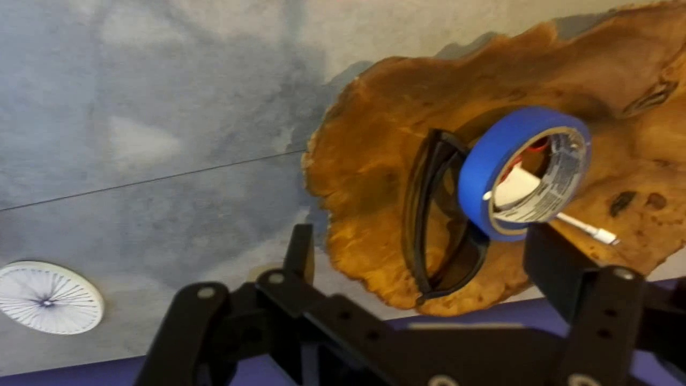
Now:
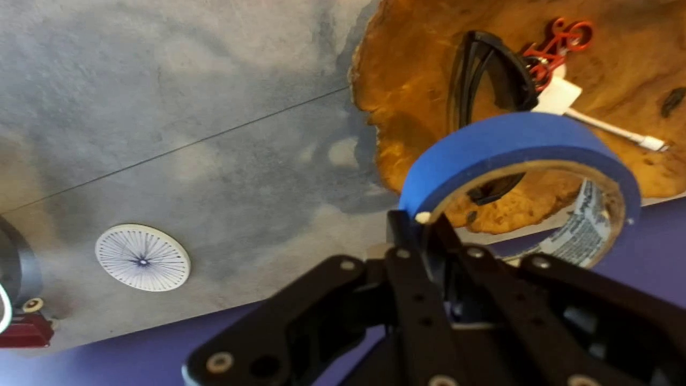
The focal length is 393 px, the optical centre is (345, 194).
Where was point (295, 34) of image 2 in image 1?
[252, 92]
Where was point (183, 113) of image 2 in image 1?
[115, 154]
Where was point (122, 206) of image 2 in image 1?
[29, 241]
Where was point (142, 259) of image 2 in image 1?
[46, 300]
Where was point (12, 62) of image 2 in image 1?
out of view
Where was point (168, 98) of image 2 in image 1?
[99, 136]
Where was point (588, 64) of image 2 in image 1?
[543, 161]
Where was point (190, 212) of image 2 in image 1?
[111, 255]
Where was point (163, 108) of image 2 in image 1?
[91, 145]
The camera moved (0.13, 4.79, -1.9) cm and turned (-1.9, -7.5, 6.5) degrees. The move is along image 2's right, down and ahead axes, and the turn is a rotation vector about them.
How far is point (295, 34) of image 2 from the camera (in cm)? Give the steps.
Same point in image 1: (252, 92)
Lens distortion: small
With the camera's turn undone = (252, 92) rotated by (1.9, 7.5, -6.5) degrees = (293, 89)
Disparity in y = 89 − 34 = 55 px
Pixels from centre = 89 − 194 = -105 px
Depth = (focal length × move down − pixels from centre × move ahead) / disparity = (393 × 4.79 − (-105) × (-1.9)) / 55 = (1882.47 − 199.5) / 55 = 1682.97 / 55 = 30.6 cm
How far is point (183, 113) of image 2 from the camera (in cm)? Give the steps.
Same point in image 1: (115, 154)
Lens distortion: small
With the camera's turn undone = (115, 154) rotated by (1.9, 7.5, -6.5) degrees = (175, 166)
Disparity in y = 166 − 113 = 53 px
Pixels from centre = 166 − 194 = -28 px
Depth = (focal length × move down − pixels from centre × move ahead) / disparity = (393 × 4.79 − (-28) × (-1.9)) / 53 = (1882.47 − 53.2) / 53 = 1829.27 / 53 = 34.5 cm
